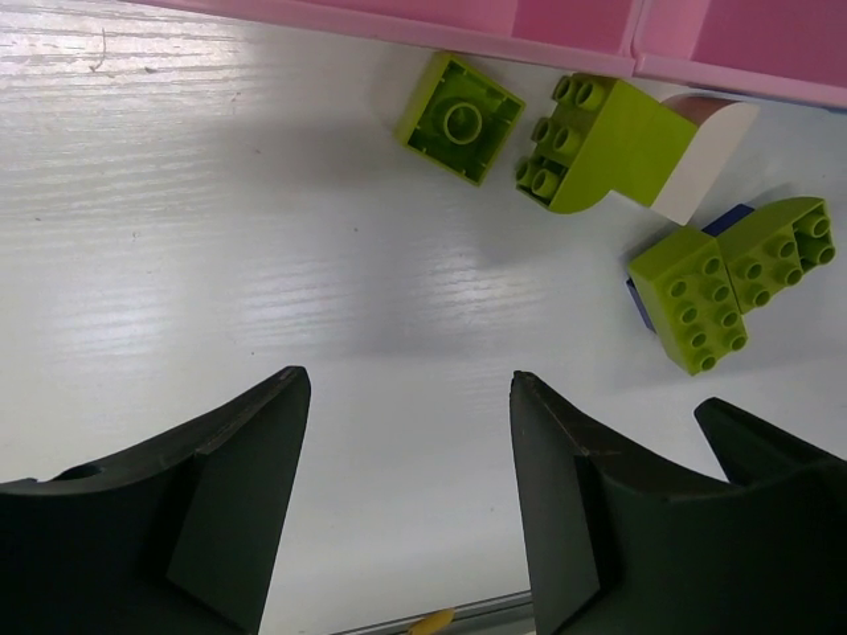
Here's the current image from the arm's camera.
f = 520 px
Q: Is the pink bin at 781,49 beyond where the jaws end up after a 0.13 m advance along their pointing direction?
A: nope
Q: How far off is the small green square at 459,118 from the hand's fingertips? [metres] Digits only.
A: 0.090
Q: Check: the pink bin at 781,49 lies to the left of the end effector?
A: nope
